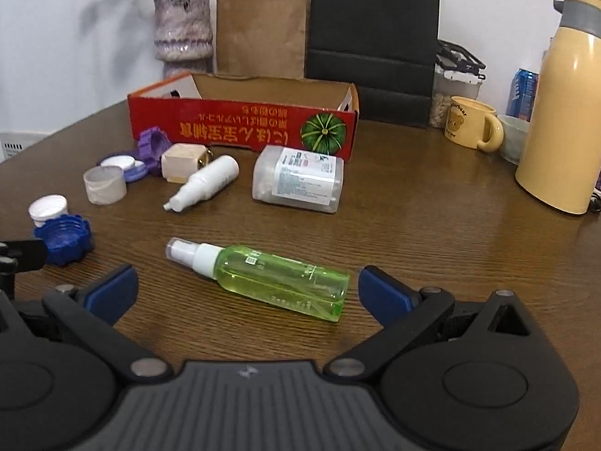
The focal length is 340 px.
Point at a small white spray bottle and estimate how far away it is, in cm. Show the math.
Location: (204, 182)
Endpoints: (193, 174), (209, 198)
Span in pixels = √((209 - 193)² + (198 - 174)²) = 29 px
Physical span ≈ 2.9 cm
Depth = focal length · physical span / span in pixels = 340 · 2.9 / 29 = 34.0 cm
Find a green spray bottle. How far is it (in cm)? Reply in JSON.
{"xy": [310, 289], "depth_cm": 19.8}
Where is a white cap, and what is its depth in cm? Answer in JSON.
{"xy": [199, 257], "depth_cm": 23.0}
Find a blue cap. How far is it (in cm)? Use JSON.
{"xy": [67, 236], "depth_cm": 25.3}
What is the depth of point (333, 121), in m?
0.41
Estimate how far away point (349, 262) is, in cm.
26.1
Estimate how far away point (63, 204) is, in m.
0.30
